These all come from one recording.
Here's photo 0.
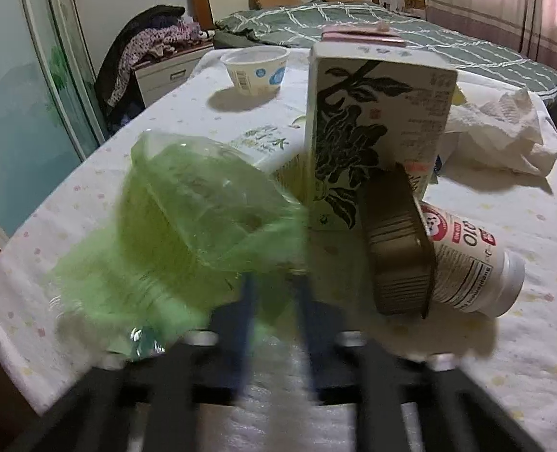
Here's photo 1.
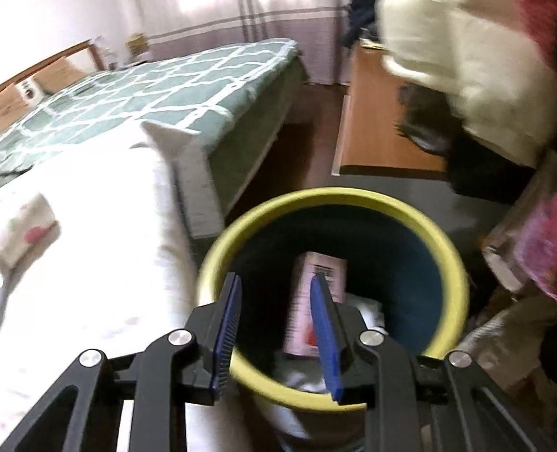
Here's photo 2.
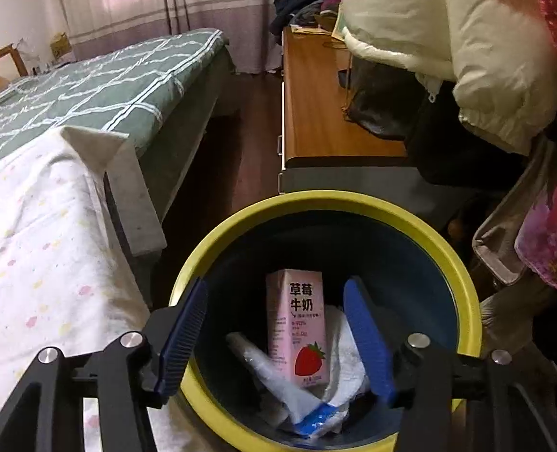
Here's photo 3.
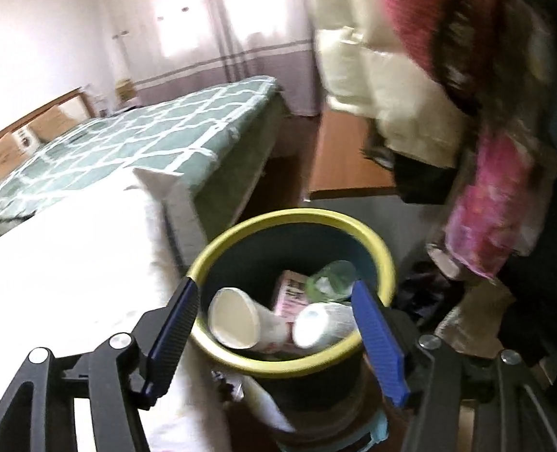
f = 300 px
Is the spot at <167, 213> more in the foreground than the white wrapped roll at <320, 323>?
nope
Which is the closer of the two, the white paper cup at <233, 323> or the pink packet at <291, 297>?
the white paper cup
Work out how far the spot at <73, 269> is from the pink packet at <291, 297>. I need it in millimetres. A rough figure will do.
about 303 mm
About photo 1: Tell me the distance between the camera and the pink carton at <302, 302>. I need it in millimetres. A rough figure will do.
about 329 mm
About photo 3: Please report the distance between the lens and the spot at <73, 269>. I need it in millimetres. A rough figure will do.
about 323 mm
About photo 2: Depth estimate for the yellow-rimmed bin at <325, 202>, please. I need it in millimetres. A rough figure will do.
about 276 mm
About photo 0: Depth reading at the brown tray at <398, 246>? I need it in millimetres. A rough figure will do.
about 118 mm
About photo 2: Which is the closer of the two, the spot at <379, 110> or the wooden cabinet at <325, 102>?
the spot at <379, 110>
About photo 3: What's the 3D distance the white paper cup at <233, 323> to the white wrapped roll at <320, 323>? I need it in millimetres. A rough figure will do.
about 100 mm
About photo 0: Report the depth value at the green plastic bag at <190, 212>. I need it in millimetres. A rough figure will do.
about 135 mm
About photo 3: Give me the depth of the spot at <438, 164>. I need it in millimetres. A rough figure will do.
about 292 mm
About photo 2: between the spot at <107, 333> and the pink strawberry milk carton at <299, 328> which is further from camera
the pink strawberry milk carton at <299, 328>
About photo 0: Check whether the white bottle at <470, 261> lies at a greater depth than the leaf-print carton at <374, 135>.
nope
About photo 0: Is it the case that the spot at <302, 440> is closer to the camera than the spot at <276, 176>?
yep
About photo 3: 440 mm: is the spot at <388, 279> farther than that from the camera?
nope
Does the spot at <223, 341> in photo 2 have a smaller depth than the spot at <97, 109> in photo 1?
yep
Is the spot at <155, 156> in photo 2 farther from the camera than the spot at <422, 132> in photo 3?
yep
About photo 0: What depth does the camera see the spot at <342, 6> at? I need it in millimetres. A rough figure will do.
about 1945 mm
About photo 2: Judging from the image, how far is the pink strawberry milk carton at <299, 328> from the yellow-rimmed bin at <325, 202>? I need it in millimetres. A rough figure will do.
about 124 mm
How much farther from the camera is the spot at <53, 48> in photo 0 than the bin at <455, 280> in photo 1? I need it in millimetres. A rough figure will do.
692 mm
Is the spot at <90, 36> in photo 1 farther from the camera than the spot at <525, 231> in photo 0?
yep
